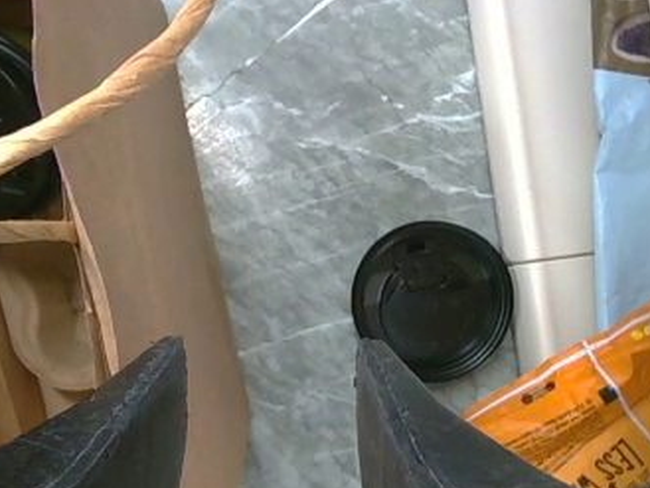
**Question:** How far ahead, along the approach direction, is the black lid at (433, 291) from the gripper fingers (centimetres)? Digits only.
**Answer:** 19.2

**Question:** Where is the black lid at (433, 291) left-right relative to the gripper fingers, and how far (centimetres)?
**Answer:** right by 8.2

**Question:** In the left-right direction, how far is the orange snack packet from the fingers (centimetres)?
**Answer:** right by 17.4

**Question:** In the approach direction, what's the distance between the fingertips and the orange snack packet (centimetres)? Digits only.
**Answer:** 11.9

